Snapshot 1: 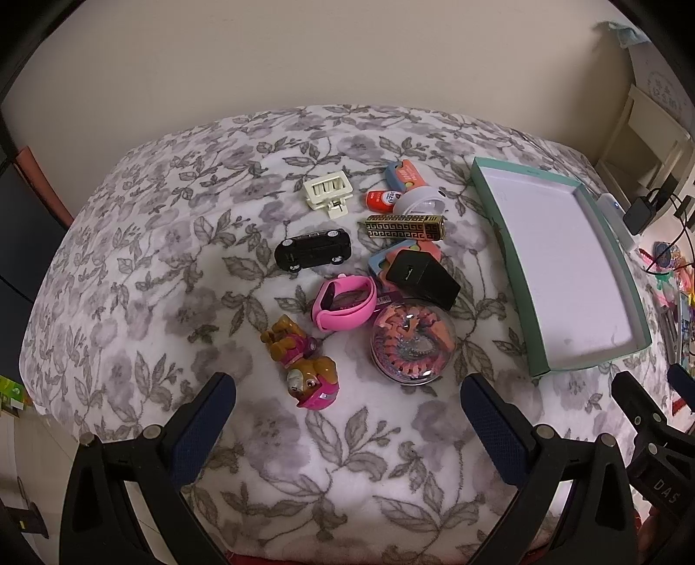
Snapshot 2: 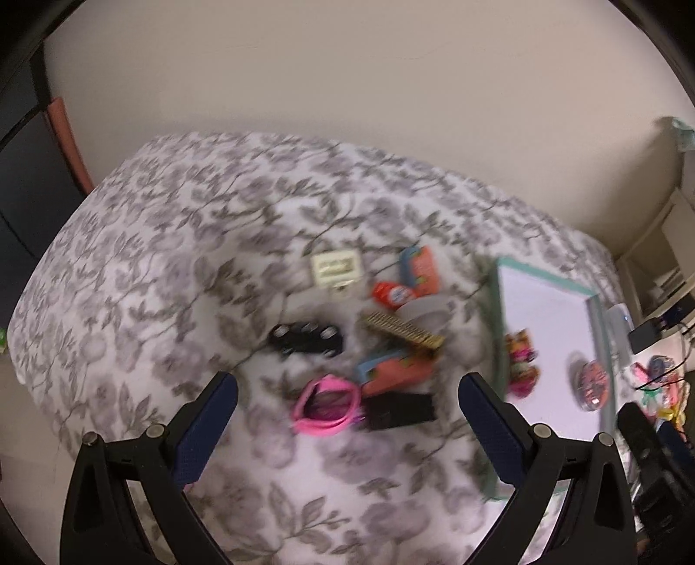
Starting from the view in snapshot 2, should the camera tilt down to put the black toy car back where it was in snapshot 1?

Yes

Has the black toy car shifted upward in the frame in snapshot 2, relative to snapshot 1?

No

